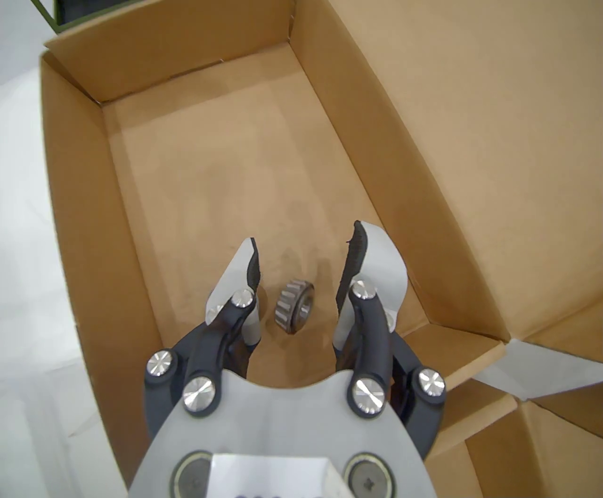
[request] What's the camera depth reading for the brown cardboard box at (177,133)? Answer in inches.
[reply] Around 7.7 in.
